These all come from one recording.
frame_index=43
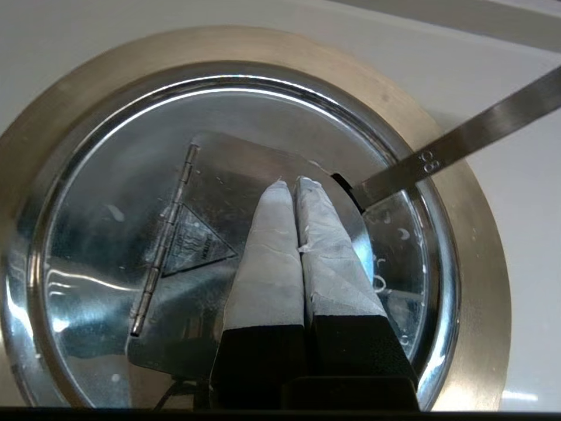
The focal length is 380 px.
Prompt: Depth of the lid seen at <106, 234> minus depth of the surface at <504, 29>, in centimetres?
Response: -9.9

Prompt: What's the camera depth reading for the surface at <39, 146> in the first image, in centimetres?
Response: 19.8

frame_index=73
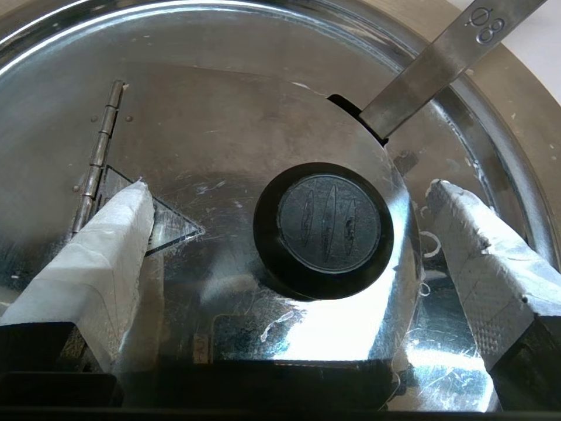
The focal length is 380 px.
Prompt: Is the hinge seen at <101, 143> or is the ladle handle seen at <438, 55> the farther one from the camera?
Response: ladle handle

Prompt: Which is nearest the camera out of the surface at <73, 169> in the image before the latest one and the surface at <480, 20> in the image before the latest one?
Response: surface at <73, 169> in the image before the latest one

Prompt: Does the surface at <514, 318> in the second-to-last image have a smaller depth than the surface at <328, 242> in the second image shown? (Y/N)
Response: N

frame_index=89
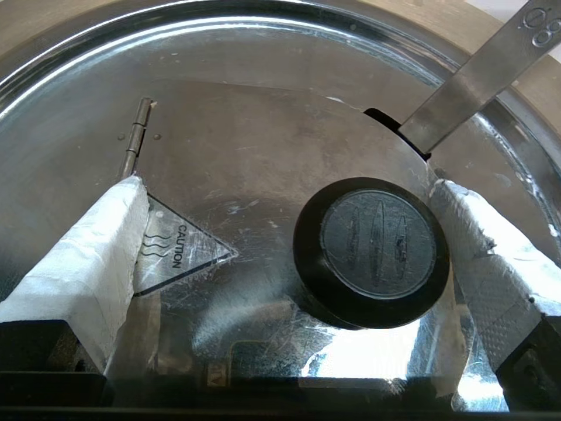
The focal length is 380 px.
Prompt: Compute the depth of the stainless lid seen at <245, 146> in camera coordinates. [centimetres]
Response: 11.0

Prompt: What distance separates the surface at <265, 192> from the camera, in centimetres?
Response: 10.3

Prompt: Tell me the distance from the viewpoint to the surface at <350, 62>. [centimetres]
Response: 16.3

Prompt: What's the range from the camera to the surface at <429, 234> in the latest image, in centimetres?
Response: 10.4

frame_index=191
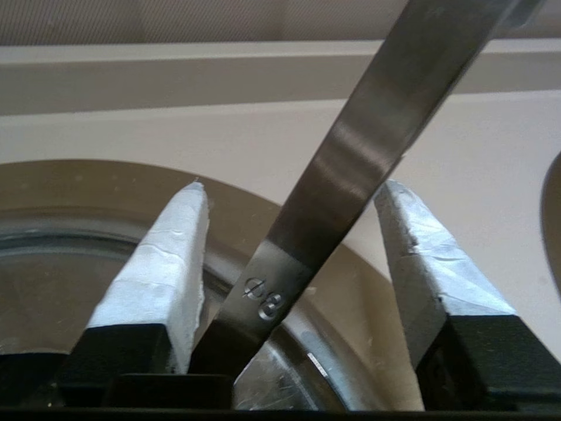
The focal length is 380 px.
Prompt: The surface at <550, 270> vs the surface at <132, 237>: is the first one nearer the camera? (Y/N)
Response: N

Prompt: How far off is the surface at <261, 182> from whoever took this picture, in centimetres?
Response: 18.5

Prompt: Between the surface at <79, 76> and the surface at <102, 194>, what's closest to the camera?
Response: surface at <102, 194>

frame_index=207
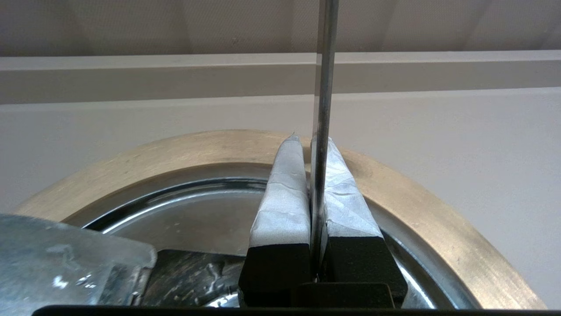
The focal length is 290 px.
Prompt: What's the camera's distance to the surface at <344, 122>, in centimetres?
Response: 22.9

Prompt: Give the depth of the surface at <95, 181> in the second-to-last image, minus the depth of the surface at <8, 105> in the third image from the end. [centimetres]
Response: 2.2

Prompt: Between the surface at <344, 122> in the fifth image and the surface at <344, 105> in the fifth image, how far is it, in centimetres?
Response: 1.8

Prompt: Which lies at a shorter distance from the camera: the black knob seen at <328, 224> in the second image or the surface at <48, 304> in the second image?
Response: surface at <48, 304> in the second image

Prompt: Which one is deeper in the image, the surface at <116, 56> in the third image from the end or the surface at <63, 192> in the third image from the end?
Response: surface at <116, 56> in the third image from the end

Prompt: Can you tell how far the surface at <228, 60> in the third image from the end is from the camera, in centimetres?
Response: 15.8

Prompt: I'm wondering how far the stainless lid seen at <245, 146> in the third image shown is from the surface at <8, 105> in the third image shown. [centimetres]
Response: 9.5

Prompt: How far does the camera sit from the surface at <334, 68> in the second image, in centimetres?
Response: 16.4

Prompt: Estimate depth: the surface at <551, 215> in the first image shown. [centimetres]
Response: 26.1

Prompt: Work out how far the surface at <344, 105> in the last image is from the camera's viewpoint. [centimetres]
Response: 23.8

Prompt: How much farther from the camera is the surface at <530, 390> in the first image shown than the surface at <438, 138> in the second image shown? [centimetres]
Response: 6.1

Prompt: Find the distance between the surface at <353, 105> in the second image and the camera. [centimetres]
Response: 15.6

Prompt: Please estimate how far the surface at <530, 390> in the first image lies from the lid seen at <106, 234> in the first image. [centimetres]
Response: 25.1

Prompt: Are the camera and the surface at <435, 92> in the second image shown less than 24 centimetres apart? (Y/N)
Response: Y

